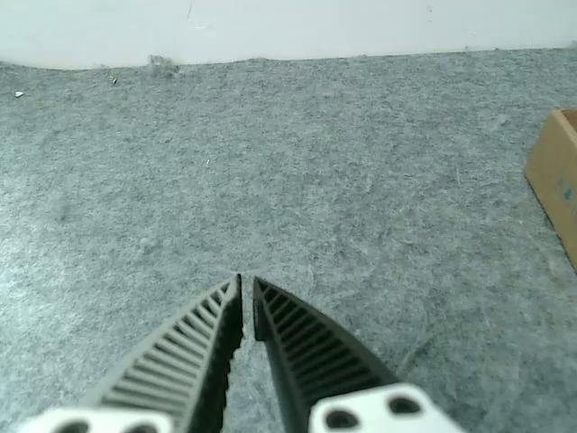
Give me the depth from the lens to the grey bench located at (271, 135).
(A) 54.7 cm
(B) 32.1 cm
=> B
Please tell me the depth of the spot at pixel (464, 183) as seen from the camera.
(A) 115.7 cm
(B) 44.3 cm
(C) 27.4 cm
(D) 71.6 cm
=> C
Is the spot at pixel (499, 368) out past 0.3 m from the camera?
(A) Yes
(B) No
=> B
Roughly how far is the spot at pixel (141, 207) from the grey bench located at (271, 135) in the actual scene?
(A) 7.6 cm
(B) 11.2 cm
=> B
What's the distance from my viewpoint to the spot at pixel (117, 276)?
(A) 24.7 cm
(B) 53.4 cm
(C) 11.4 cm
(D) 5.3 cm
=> A
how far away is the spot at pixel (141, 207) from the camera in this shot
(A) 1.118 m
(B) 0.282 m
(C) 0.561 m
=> B
